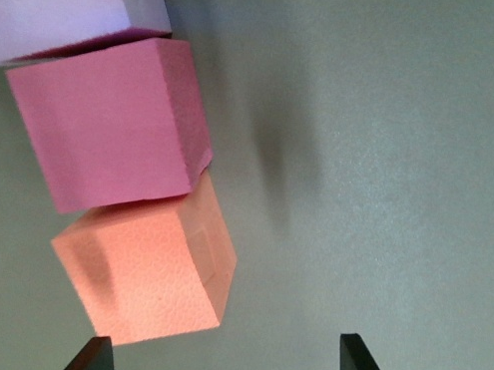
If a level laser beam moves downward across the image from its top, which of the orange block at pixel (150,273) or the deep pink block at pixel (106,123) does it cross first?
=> the deep pink block
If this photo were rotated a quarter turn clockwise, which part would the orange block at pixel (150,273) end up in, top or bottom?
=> top
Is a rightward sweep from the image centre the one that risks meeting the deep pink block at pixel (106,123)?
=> no
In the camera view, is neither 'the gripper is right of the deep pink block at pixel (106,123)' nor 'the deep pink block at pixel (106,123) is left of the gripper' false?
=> yes
